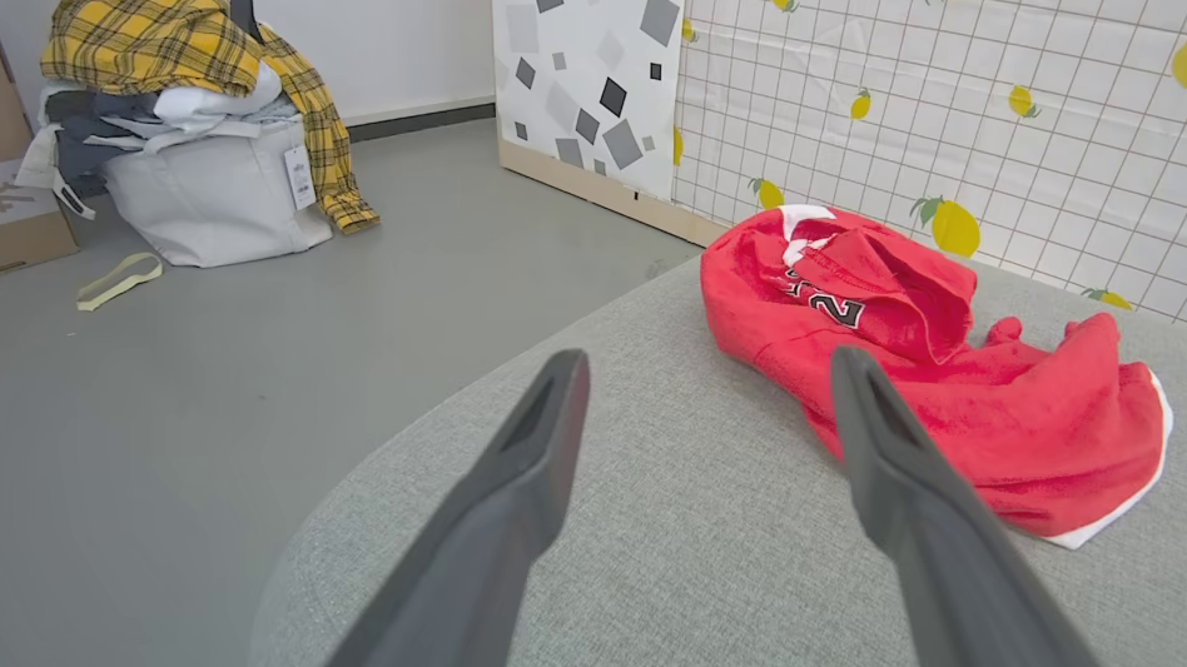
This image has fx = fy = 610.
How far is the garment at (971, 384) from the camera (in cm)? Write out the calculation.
True size ≈ 24.0 cm
Endpoints: (701, 277), (1162, 461)
Size in the image = √((1162 − 701)² + (461 − 277)²) = 496 px
Depth = focal length × true size / size in the image = 610 × 24.0 / 496 = 29.5 cm
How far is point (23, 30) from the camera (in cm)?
106.8
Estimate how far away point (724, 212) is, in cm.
122.7
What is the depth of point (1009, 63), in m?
0.84
